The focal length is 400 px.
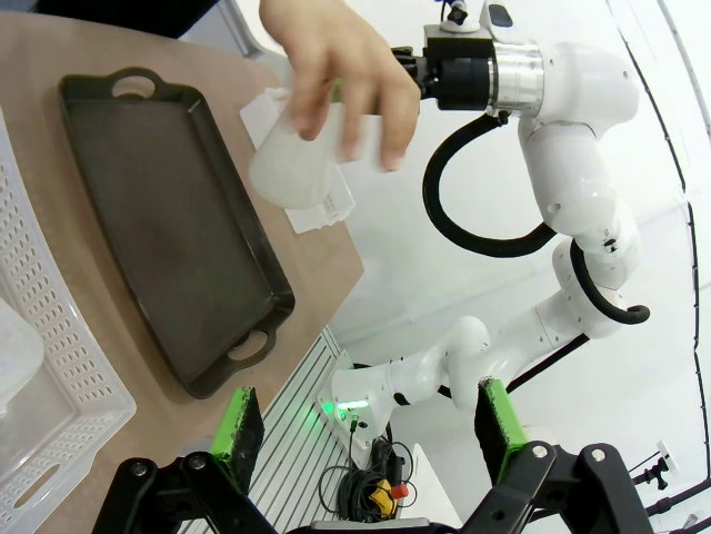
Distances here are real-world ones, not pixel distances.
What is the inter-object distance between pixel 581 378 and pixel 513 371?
1242 millimetres

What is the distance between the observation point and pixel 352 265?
1009 mm

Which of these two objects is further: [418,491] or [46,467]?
[418,491]

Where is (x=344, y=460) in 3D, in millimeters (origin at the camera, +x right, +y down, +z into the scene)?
(-24, 479, 952)

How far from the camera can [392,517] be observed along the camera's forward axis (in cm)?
90.6

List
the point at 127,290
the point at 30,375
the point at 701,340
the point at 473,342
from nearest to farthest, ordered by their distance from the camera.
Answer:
the point at 30,375, the point at 127,290, the point at 473,342, the point at 701,340

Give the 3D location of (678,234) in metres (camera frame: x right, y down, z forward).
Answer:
(1.532, -0.175, 1.473)

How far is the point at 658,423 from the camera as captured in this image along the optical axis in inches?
67.25

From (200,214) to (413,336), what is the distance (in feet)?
5.224

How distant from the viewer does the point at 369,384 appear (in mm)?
985

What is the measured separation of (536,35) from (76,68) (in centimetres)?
165.3

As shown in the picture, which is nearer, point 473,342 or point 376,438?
point 473,342

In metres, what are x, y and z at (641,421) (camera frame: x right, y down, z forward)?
(1.587, 0.827, 1.727)

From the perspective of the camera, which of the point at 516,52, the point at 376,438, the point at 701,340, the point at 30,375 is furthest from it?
the point at 701,340

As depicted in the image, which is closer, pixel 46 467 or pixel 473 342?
pixel 46 467

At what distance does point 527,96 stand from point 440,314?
1634 mm

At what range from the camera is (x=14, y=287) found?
0.238 metres

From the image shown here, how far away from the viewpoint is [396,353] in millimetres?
2033

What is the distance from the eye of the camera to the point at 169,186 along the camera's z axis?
0.482m

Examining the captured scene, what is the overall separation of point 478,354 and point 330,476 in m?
0.446

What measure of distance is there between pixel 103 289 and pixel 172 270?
10.4 centimetres

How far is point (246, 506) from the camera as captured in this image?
0.080m

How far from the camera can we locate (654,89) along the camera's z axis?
1319 millimetres
